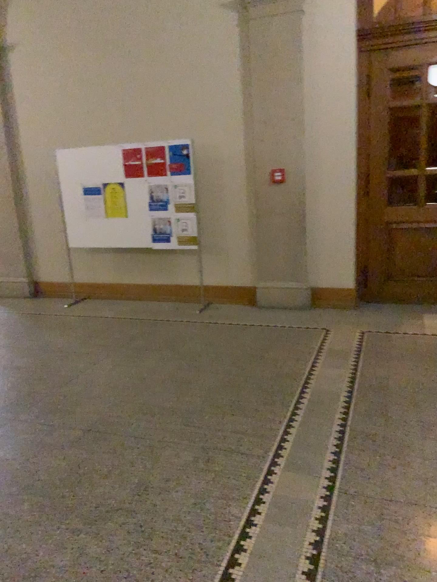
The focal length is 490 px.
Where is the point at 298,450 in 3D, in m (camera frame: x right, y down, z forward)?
(0.46, 0.94, 2.74)

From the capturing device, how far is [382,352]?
13.3 feet

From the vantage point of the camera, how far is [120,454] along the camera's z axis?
279 cm

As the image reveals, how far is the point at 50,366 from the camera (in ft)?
13.8

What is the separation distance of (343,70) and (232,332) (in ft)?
9.46

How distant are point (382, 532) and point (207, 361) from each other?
86.6 inches

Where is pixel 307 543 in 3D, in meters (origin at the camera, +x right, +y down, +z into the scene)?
(0.38, 1.10, 2.06)

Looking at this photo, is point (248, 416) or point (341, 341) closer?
point (248, 416)

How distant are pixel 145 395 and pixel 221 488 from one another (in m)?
1.24

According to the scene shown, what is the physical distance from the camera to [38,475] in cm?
264

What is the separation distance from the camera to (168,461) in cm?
270

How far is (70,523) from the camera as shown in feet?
7.41

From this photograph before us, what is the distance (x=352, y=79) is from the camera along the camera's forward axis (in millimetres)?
4922

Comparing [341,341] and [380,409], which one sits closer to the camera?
[380,409]

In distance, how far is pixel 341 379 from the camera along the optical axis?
3605mm

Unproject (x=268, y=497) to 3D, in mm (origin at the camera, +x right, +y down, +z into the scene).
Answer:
(246, 1030, 2342)

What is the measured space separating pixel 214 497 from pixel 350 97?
413cm

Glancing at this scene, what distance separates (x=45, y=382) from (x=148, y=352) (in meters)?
0.92

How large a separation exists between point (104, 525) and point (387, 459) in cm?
148

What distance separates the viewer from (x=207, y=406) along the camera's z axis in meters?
3.31
